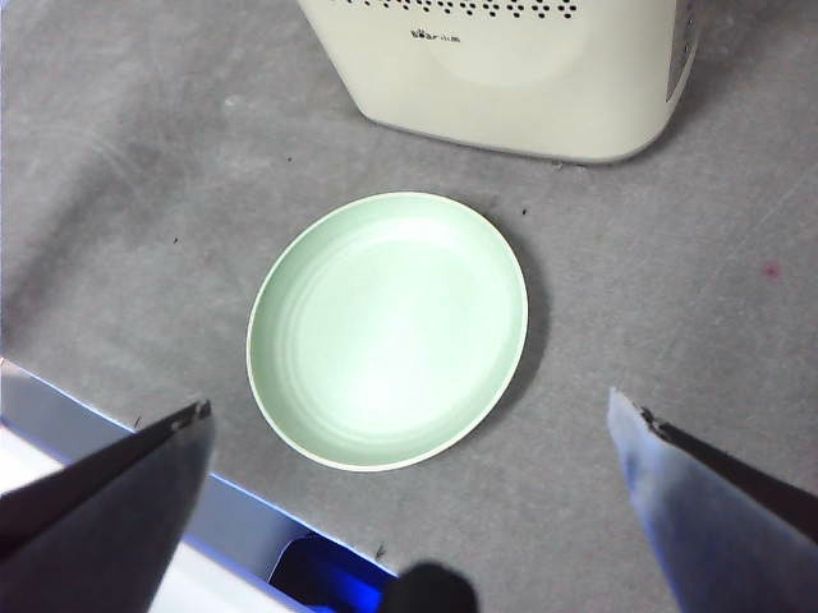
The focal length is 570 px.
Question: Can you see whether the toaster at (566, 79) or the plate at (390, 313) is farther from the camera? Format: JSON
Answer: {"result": "plate"}

